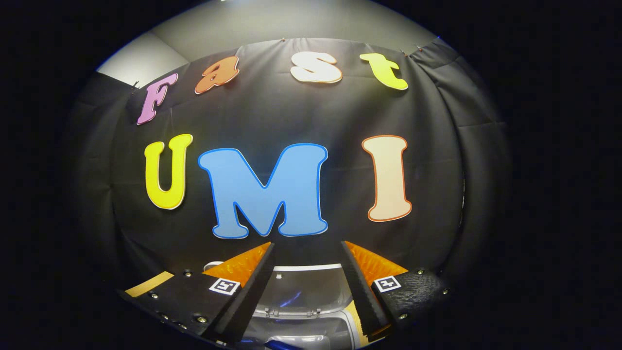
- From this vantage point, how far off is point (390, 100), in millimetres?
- roughly 436 mm
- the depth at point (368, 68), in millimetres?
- roughly 440 mm
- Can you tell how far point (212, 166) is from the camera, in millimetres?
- roughly 367 mm
